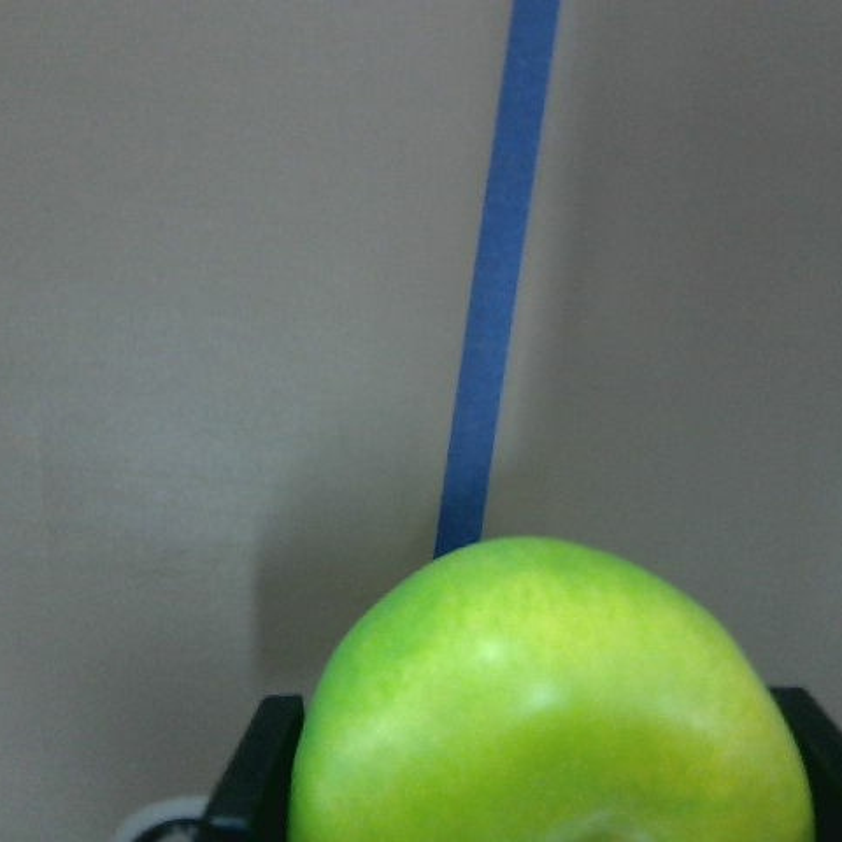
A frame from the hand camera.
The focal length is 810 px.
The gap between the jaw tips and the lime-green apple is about five centimetres.
